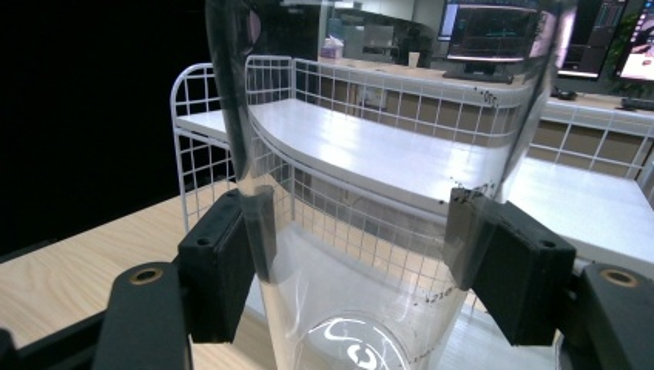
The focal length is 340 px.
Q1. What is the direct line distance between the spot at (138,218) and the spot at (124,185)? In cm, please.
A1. 100.0 centimetres

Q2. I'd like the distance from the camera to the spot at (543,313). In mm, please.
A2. Roughly 71 millimetres.

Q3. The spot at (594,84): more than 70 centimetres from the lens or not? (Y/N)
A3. Y.

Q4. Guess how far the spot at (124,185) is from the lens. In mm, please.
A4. About 1386 millimetres.

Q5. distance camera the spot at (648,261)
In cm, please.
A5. It's 16.6 centimetres away.

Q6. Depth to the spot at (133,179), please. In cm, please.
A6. It's about 140.8 centimetres away.

